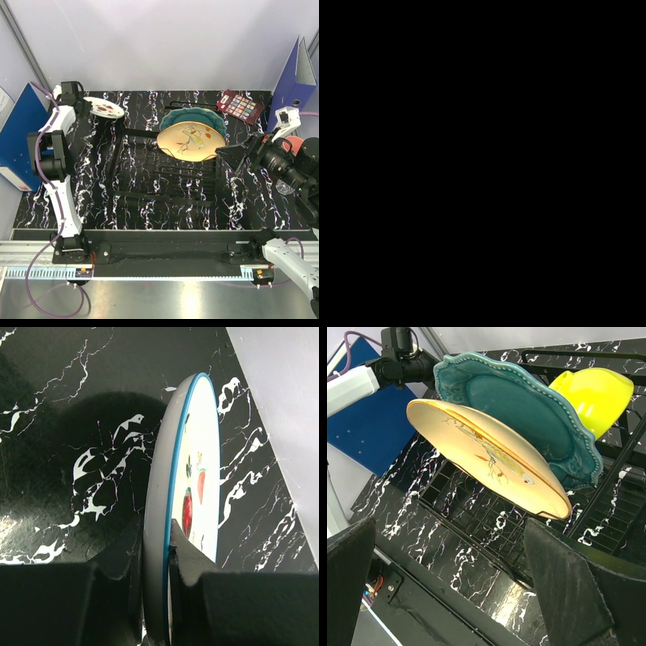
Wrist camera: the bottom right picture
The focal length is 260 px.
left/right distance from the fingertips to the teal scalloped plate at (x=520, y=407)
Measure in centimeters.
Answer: 6.9 cm to the right
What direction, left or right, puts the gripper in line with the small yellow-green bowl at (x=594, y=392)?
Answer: right
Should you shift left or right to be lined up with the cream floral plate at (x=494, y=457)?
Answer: right
